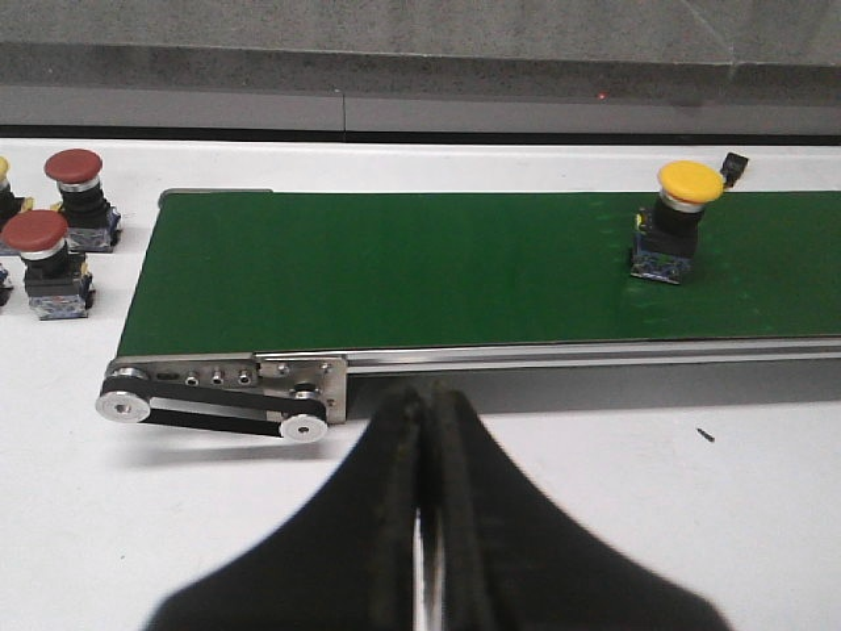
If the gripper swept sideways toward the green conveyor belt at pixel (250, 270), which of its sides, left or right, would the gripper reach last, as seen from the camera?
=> Left.
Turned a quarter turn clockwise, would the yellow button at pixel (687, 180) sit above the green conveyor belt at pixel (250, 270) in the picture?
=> No.
